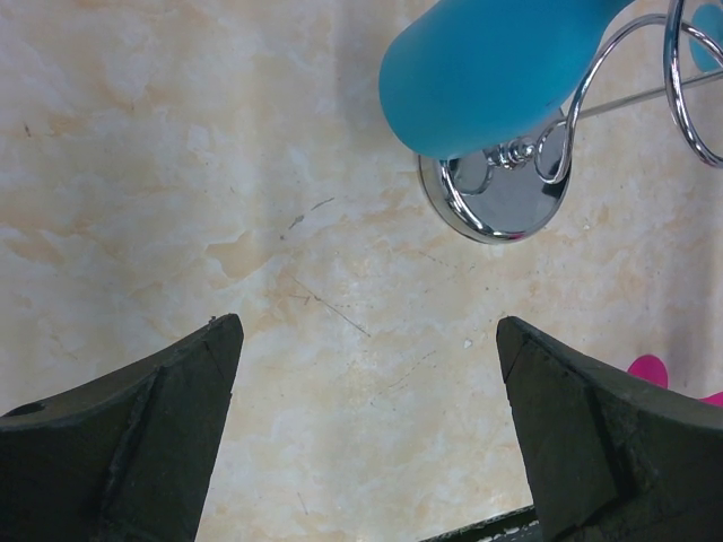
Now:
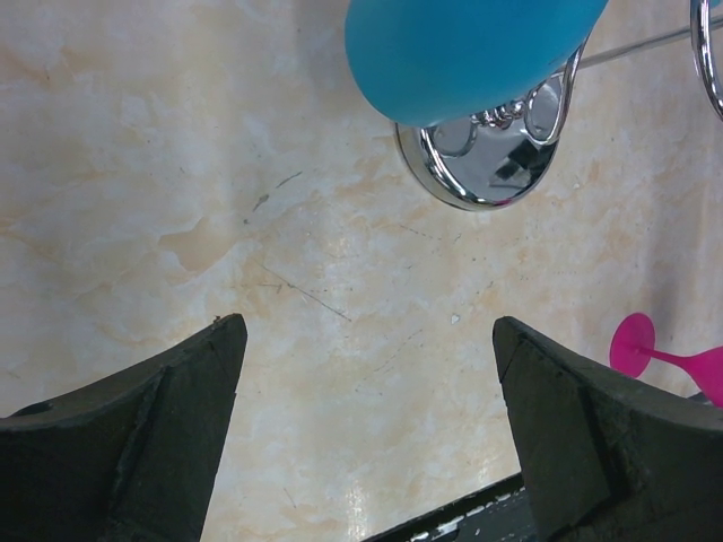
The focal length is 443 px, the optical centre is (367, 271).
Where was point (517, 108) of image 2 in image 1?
[529, 152]
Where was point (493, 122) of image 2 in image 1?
[507, 164]
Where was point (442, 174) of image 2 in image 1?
[460, 209]
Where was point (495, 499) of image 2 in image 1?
[503, 532]
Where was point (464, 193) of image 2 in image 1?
[481, 227]
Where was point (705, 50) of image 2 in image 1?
[679, 103]
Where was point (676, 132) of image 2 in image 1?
[684, 184]
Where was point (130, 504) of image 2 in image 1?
on the gripper
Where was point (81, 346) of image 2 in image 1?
[131, 336]
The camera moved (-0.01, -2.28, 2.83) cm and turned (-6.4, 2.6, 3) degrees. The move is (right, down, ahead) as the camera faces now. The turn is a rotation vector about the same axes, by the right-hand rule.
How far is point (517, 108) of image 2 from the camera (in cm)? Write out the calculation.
In image 1: (529, 152)
Lens distortion: small
With the camera's turn undone = (529, 152) rotated by (6.4, -2.6, -3) degrees = (504, 91)
Disparity in y = 91 - 108 = -17 px
Pixels from centre = 91 - 271 = -180 px
Depth = (focal length · move down - pixels from centre · move ahead) / disparity = (443 · (-2.28) - (-180) · 2.83) / (-17) = (-1010.04 - (-509.4)) / (-17) = -500.64 / (-17) = 29.4 cm
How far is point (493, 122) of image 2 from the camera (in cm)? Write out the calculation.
In image 1: (507, 164)
Lens distortion: small
With the camera's turn undone = (507, 164) rotated by (6.4, -2.6, -3) degrees = (482, 105)
Disparity in y = 105 - 122 = -17 px
Pixels from centre = 105 - 271 = -166 px
Depth = (focal length · move down - pixels from centre · move ahead) / disparity = (443 · (-2.28) - (-166) · 2.83) / (-17) = (-1010.04 - (-469.78)) / (-17) = -540.26 / (-17) = 31.8 cm
